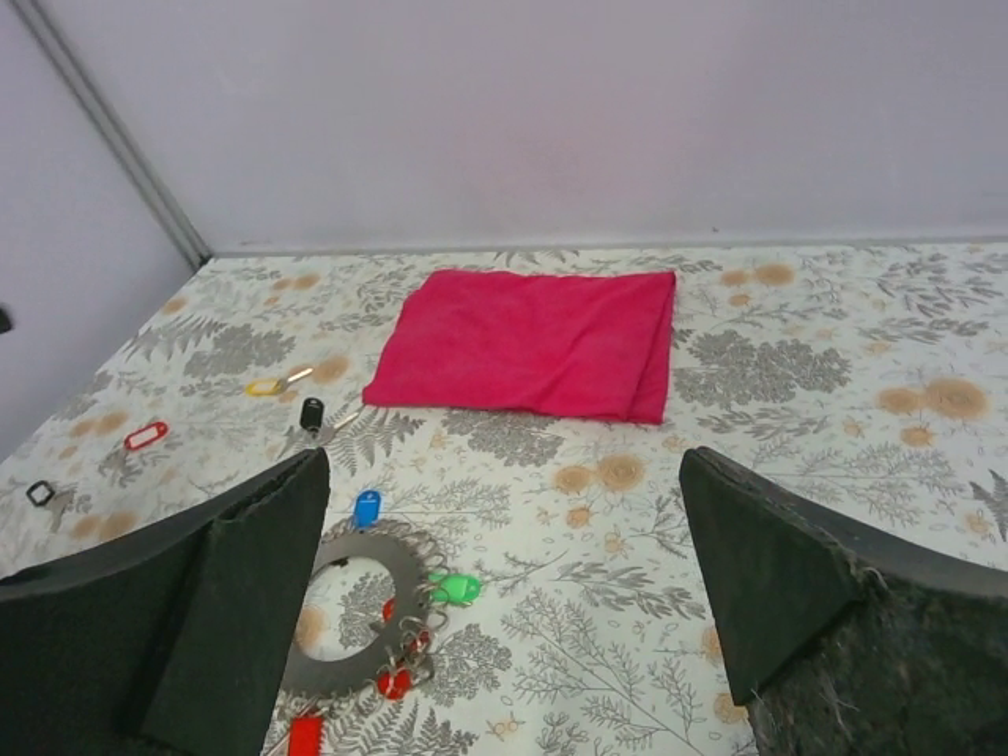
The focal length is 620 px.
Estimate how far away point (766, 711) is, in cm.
10.3
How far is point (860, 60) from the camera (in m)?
0.574
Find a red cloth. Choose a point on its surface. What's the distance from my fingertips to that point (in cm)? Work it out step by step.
Where the fingertips would meet: pixel (506, 462), depth ≈ 14.9 cm
Red cloth: pixel (547, 345), depth ≈ 63.3 cm
Ahead = object depth - fingertip depth = 63.3 - 14.9 = 48.4 cm
Right of the fingertips ≈ 3.9 cm
Down from the fingertips ≈ -5.9 cm
Straight-line distance = sqrt(ahead^2 + right^2 + down^2) = sqrt(48.4^2 + 3.9^2 + (-5.9)^2) = 48.9 cm
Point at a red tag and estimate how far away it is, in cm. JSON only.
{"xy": [155, 432], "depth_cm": 70.1}
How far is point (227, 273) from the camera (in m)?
0.948
